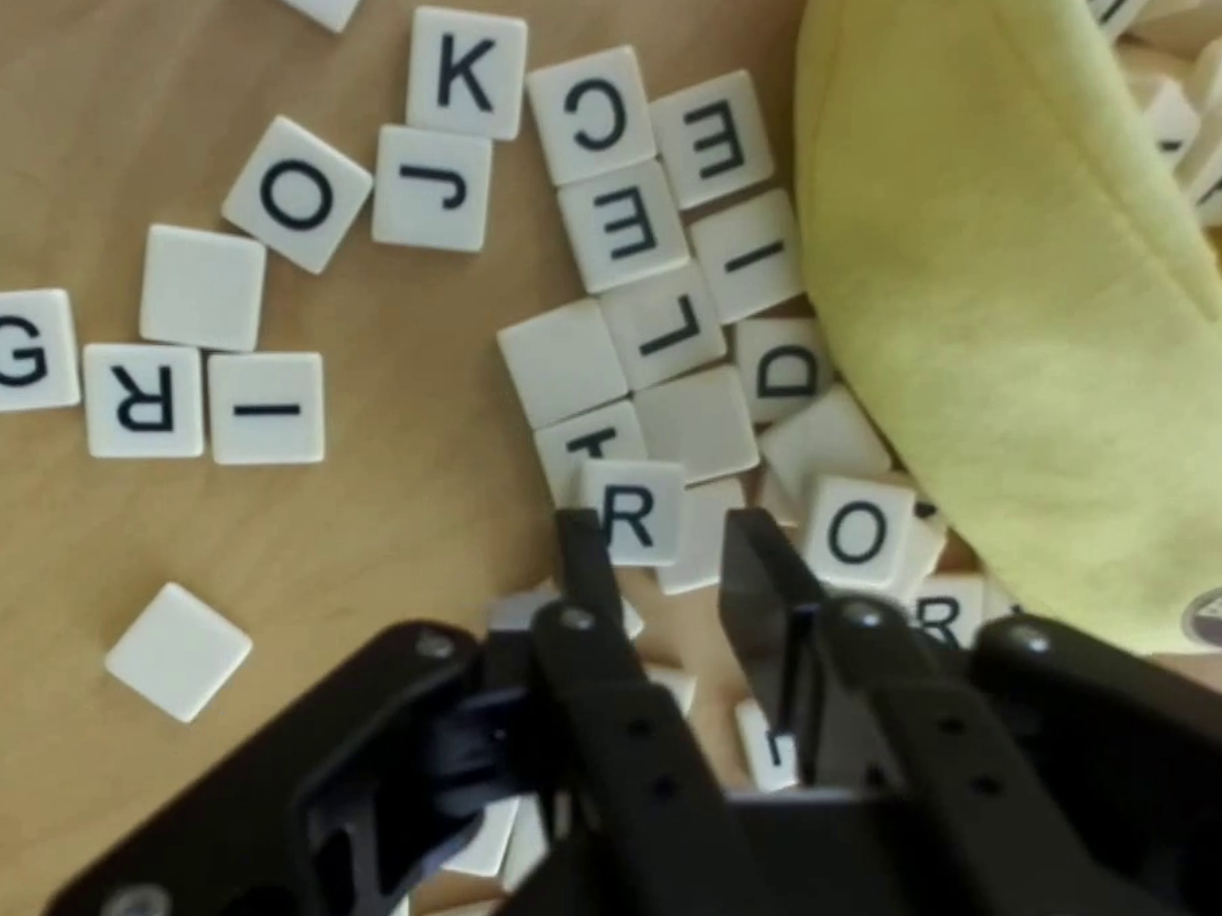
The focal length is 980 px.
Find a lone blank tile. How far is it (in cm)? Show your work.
Pixel: (180, 650)
Edges: (144, 697), (213, 610)
Size in the image = √((213 − 144)² + (697 − 610)²) = 111 px
True size ≈ 2.0 cm
Distance from the camera = focal length × true size ÷ size in the image = 980 × 2.0 ÷ 111 = 17.7 cm
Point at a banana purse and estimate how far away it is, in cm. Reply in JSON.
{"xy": [968, 298], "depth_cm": 14.9}
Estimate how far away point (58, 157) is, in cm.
16.0
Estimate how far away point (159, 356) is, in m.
0.165
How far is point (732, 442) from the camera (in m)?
0.180
